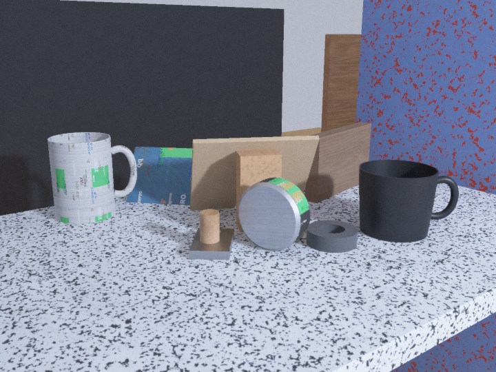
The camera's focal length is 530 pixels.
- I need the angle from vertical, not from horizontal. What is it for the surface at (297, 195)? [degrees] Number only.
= 42
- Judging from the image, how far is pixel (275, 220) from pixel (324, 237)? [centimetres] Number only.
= 6
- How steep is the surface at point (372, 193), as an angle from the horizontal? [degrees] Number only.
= 86
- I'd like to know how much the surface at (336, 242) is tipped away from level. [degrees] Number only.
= 89
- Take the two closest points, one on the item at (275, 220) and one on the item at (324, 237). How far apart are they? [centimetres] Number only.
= 1
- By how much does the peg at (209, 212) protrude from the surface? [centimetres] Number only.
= 4
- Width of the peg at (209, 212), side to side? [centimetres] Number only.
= 2
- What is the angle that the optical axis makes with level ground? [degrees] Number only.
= 16
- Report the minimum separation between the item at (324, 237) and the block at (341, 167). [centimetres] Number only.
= 13
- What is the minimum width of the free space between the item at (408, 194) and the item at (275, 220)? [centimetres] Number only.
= 9
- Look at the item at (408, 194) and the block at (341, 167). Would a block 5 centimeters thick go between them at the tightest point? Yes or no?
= Yes
